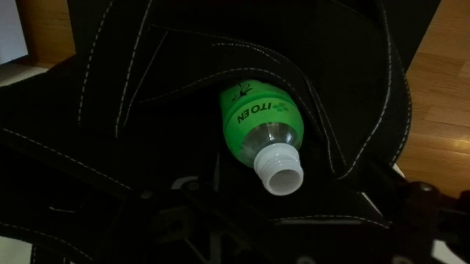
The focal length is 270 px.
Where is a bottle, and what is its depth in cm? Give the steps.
Pixel: (261, 117)
Endpoints: (226, 141), (303, 133)
Apparent size = sqrt((303 - 226)^2 + (141 - 133)^2) = 77 px
Physical size: about 5.8 cm
Distance from the camera = focal length * physical size / apparent size = 270 * 5.8 / 77 = 20.3 cm
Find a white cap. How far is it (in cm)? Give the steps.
Pixel: (278, 169)
Endpoints: (268, 145), (292, 192)
Apparent size = sqrt((292 - 268)^2 + (192 - 145)^2) = 53 px
Physical size: about 3.4 cm
Distance from the camera = focal length * physical size / apparent size = 270 * 3.4 / 53 = 17.3 cm
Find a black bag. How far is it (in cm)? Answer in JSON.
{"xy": [111, 136], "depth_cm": 19.4}
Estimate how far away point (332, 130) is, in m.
0.29
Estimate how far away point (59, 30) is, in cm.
87.3
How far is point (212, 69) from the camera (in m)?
0.24
